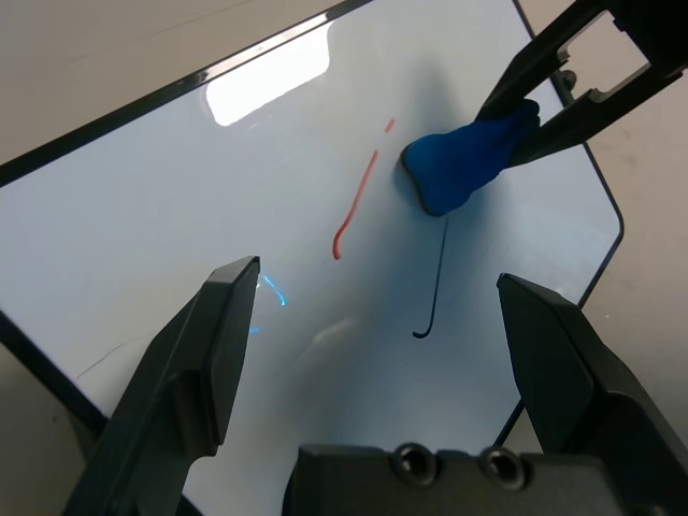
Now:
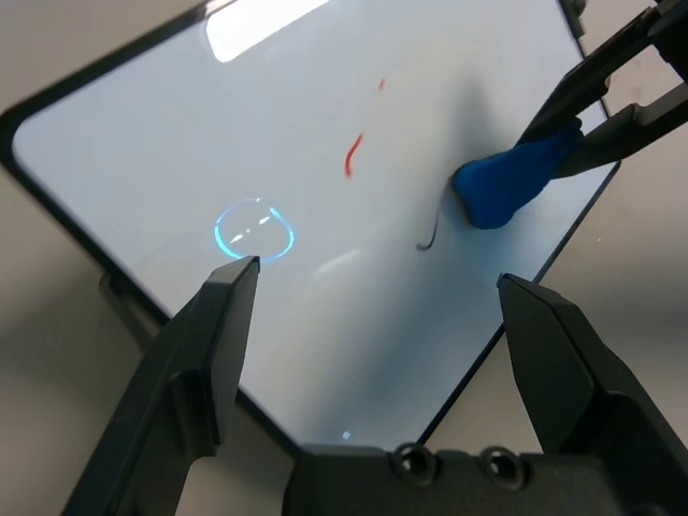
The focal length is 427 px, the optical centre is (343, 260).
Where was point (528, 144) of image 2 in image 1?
moved
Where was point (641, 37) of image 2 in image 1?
moved
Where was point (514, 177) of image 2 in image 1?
moved
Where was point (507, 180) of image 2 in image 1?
moved
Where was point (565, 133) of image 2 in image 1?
moved
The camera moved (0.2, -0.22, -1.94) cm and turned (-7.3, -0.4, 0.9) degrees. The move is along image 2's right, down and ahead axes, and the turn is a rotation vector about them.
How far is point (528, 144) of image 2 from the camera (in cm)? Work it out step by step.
Same point in image 1: it moved, so can't triangulate
Depth ≈ 22.8 cm
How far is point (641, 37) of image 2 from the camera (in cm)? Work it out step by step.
Same point in image 1: it moved, so can't triangulate
Depth ≈ 17.0 cm
